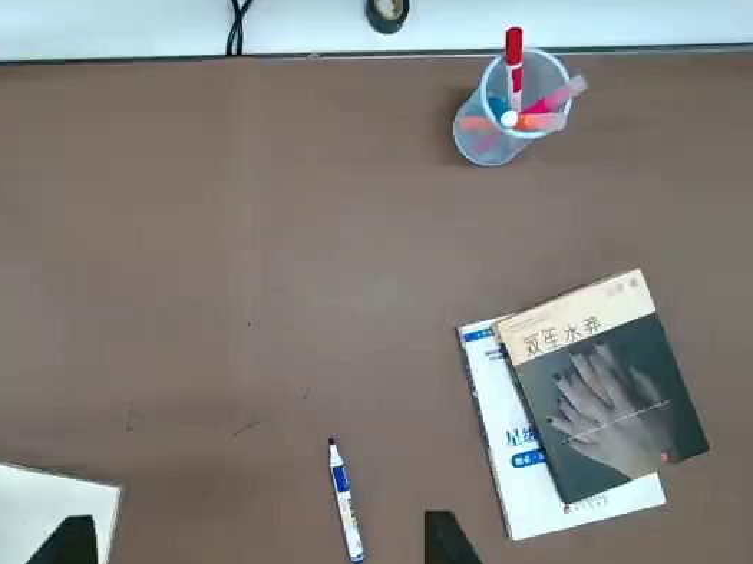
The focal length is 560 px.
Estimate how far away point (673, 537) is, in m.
0.60
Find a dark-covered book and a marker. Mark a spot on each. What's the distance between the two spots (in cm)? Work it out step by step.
Dark-covered book: at (601, 386), depth ≈ 58.6 cm
Marker: at (337, 465), depth ≈ 59.9 cm
Offset across the image ≈ 29.3 cm
Depth offset = 59.9 − 58.6 = 1.3 cm
Total distance = √(offset across the image² + depth offset²) = √(29.3² + 1.3²) = 29.3 cm
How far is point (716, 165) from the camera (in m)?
0.63
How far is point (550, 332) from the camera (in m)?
0.59
